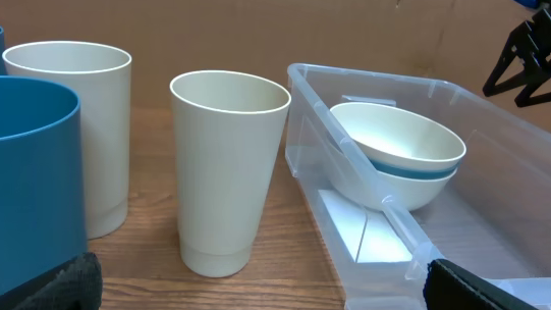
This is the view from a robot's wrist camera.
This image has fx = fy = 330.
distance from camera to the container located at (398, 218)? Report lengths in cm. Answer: 20.0 centimeters from the camera.
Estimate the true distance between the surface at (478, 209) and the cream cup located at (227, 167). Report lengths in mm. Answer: About 397 millimeters, straight-line.
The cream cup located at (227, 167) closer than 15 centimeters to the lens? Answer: no
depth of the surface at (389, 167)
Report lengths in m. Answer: 0.371 meters, roughly.
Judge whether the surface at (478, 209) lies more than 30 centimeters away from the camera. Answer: yes
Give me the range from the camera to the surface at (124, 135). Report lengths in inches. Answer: Maybe 11.5 inches.
